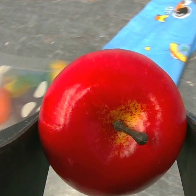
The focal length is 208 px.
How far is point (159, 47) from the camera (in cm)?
45.5
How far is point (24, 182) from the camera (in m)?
0.094
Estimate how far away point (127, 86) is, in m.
0.093
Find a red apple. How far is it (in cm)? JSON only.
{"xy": [112, 121], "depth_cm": 9.3}
